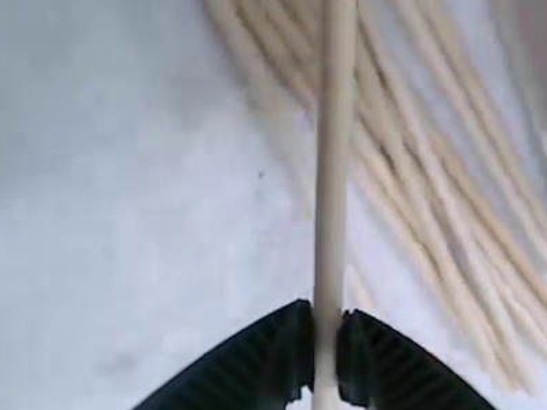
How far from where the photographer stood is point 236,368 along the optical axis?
0.361 feet

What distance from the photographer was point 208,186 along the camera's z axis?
0.672 ft

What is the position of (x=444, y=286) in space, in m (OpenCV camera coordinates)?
(0.066, 0.032, 0.237)

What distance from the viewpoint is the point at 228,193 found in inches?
8.16

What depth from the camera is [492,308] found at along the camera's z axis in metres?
0.24

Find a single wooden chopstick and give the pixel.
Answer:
(332, 96)

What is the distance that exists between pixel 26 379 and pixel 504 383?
182 millimetres

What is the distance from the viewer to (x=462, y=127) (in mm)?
227

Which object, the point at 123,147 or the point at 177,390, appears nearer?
the point at 177,390

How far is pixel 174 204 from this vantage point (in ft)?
0.67

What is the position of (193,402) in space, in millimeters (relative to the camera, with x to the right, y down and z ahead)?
(-13, 31, 101)

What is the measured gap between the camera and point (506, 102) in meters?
0.23

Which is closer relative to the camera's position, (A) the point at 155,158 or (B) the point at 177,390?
(B) the point at 177,390

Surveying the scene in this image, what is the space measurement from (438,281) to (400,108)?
0.07 m

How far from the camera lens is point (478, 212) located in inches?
9.15

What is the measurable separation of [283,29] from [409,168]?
6.7 cm

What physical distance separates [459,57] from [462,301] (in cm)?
9.3

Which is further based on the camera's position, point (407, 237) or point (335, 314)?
point (407, 237)
